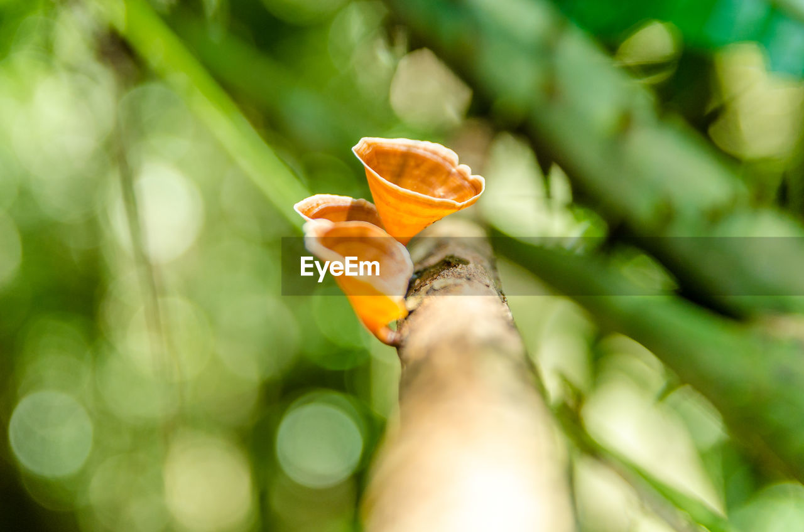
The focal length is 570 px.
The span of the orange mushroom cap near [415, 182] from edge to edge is 3.8 cm.
